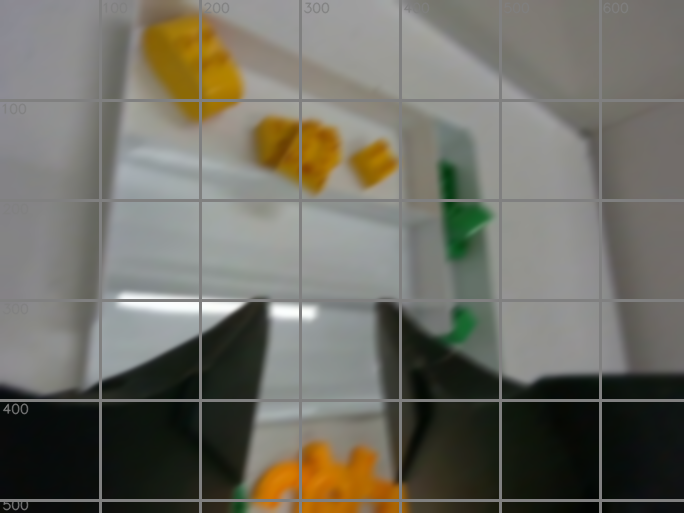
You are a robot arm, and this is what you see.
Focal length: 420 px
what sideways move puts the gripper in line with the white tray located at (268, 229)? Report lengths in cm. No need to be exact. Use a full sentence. The side offset from the fingertips to the white tray located at (268, 229) works out to 5cm to the left.
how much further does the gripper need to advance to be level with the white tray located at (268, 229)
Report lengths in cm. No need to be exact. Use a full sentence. Projected onto the approach axis, the distance from the fingertips to the white tray located at (268, 229) comes to 13cm.
